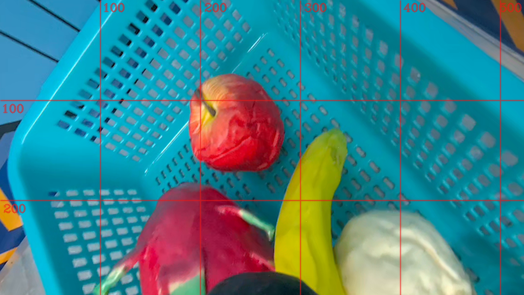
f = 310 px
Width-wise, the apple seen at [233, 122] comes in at 2.8 inches.
